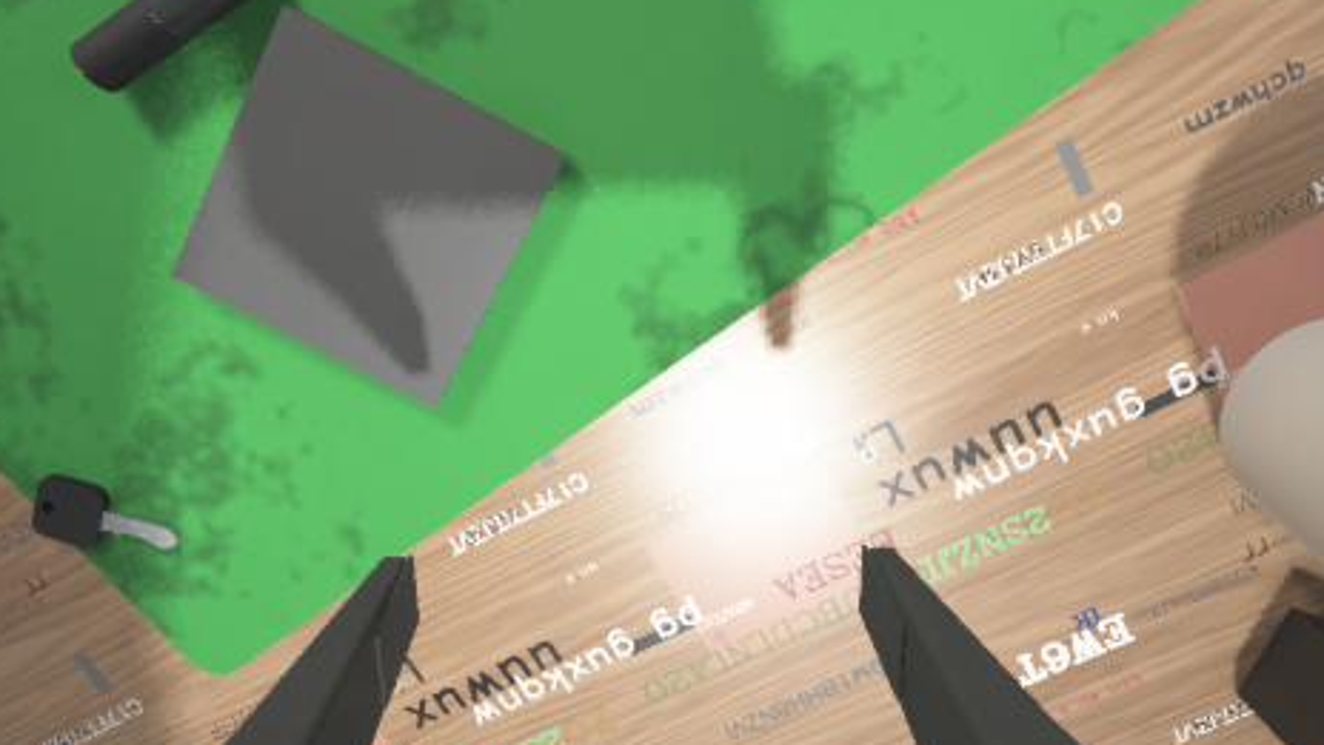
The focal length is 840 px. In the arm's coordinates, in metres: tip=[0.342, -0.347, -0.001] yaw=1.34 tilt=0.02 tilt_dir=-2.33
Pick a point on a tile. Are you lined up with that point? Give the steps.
Tile: pixel (363, 206)
Going straight down, the gripper lands at: (639, 436)
Offset right in the image ~ -0.070 m
Offset up in the image ~ 0.068 m
Image right, in the arm's axes = (cos(yaw), sin(yaw)) = (cos(1.34), sin(1.34)) = (0.229, 0.973)
Image up, in the arm's axes = (-sin(yaw), cos(yaw)) = (-0.973, 0.229)
Move = offset right * image right + offset up * image up = -0.070 * (0.229, 0.973) + 0.068 * (-0.973, 0.229) = (-0.082, -0.053) m
New position = tip + move = (0.342, -0.347) + (-0.082, -0.053) = (0.260, -0.400) m
Length of the move = sqrt((-0.082)**2 + (-0.053)**2) = 0.098 m
Lined up (within 0.02 m)? 0.098 >= 0.02, so no
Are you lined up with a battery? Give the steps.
Battery: pixel (172, 12)
Going straight down, the gripper lands at: (639, 436)
Offset right in the image ~ -0.108 m
Offset up in the image ~ 0.115 m
Image right, in the arm's axes = (cos(yaw), sin(yaw)) = (cos(1.34), sin(1.34)) = (0.229, 0.973)
Image up, in the arm's axes = (-sin(yaw), cos(yaw)) = (-0.973, 0.229)
Move = offset right * image right + offset up * image up = -0.108 * (0.229, 0.973) + 0.115 * (-0.973, 0.229) = (-0.137, -0.079) m
New position = tip + move = (0.342, -0.347) + (-0.137, -0.079) = (0.205, -0.426) m
Length of the move = sqrt((-0.137)**2 + (-0.079)**2) = 0.158 m
Lined up (within 0.02 m)? 0.158 >= 0.02, so no
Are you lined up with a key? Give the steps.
Key: pixel (89, 515)
Going straight down, the gripper lands at: (639, 436)
Offset right in the image ~ -0.160 m
Offset up in the image ~ -0.021 m
Image right, in the arm's axes = (cos(yaw), sin(yaw)) = (cos(1.34), sin(1.34)) = (0.229, 0.973)
Image up, in the arm's axes = (-sin(yaw), cos(yaw)) = (-0.973, 0.229)
Move = offset right * image right + offset up * image up = -0.160 * (0.229, 0.973) + (-0.021) * (-0.973, 0.229) = (-0.016, -0.160) m
New position = tip + move = (0.342, -0.347) + (-0.016, -0.160) = (0.326, -0.507) m
Length of the move = sqrt((-0.016)**2 + (-0.160)**2) = 0.161 m
Lined up (within 0.02 m)? 0.161 >= 0.02, so no
